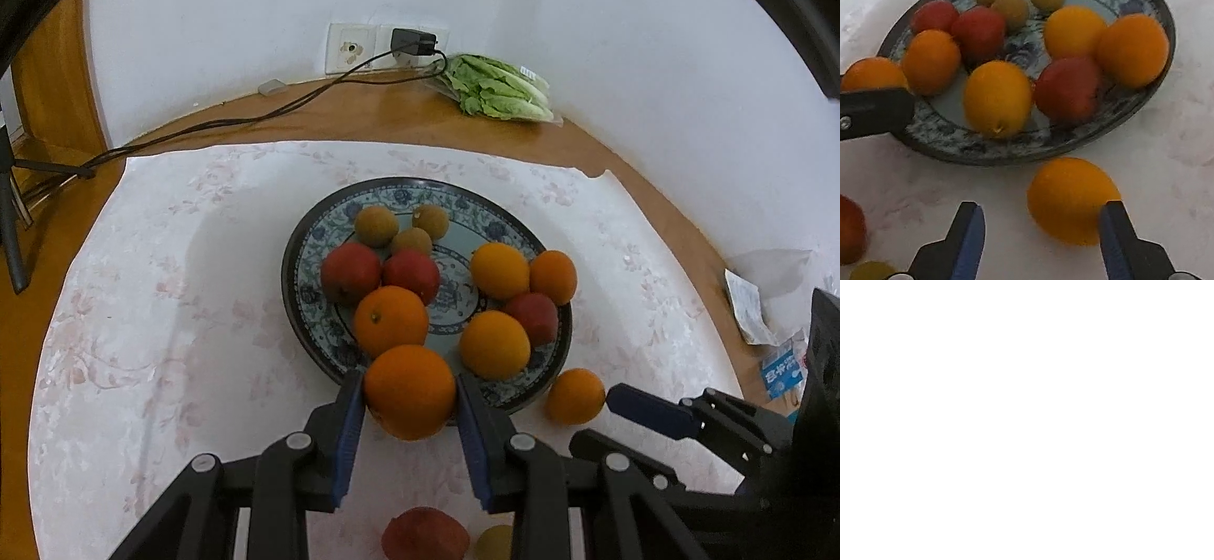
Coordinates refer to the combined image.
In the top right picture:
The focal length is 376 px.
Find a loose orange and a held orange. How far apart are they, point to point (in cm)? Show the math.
Loose orange: pixel (1070, 200), depth ≈ 12.0 cm
Held orange: pixel (872, 75), depth ≈ 15.5 cm
Offset in the image plane ≈ 9.7 cm
Depth offset = 15.5 − 12.0 = 3.5 cm
Total distance = √(offset in the image plane² + depth offset²) = √(9.7² + 3.5²) = 10.3 cm
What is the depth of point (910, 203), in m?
0.169
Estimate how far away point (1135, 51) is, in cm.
15.7
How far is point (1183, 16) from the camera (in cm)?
22.0
